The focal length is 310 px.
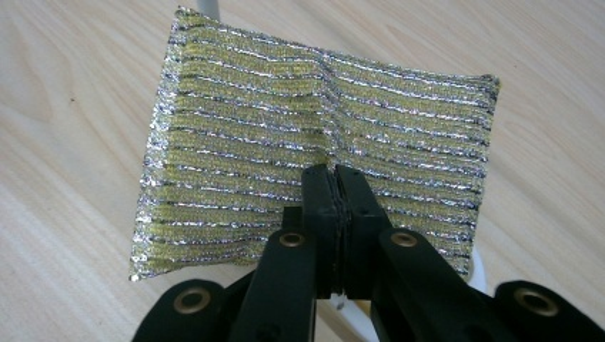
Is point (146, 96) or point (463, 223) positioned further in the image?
point (146, 96)

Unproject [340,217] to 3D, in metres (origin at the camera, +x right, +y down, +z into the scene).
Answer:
(0.010, 0.012, 0.081)

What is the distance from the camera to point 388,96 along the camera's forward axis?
138mm

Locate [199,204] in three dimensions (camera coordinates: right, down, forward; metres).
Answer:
(-0.036, 0.012, 0.108)

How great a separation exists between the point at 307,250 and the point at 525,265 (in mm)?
157

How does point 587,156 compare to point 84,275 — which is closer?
point 84,275

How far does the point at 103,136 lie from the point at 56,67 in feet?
0.17

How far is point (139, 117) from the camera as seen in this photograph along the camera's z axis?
0.544 feet

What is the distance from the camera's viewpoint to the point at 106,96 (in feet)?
0.55

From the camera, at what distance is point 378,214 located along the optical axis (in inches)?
2.99

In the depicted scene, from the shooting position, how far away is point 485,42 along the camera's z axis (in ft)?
0.70

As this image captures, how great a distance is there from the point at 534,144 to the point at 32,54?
0.979ft

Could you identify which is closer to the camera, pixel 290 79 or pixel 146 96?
pixel 290 79

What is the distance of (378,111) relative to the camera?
5.31 inches

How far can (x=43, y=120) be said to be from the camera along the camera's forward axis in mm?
159

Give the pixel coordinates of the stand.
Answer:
(209, 7)

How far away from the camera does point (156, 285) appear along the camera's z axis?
0.454 feet
